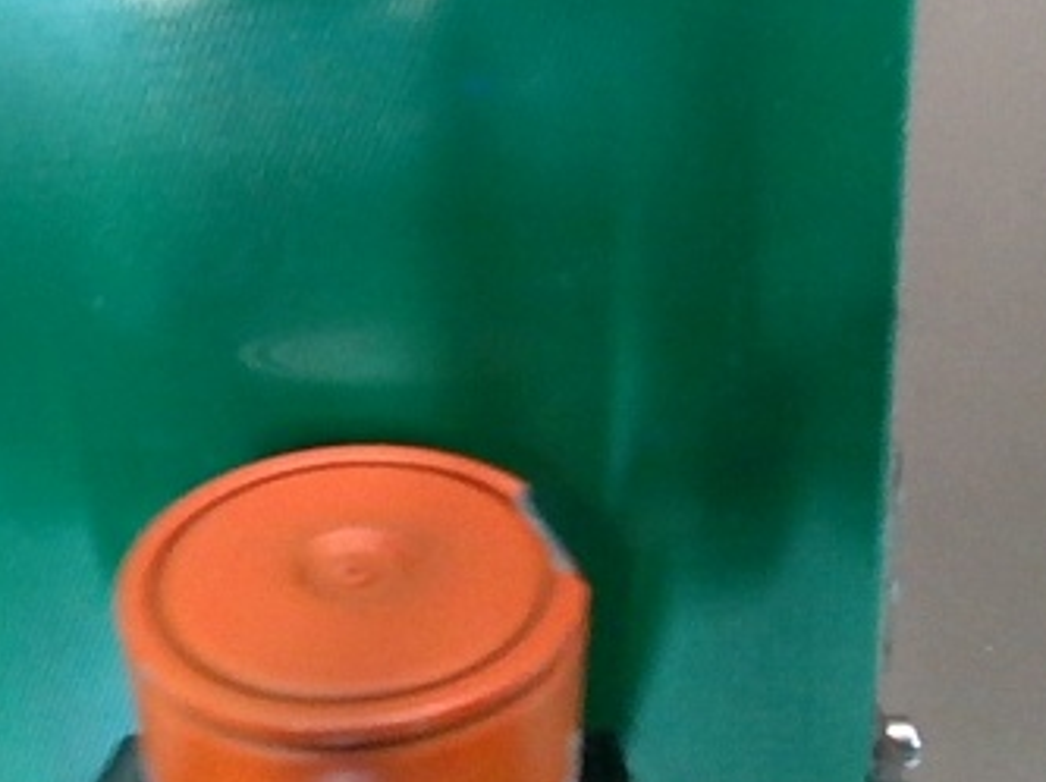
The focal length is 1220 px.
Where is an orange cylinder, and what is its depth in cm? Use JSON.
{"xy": [353, 777], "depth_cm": 10.1}
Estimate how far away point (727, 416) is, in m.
0.142
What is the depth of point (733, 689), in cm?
15.5
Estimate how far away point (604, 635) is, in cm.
15.3
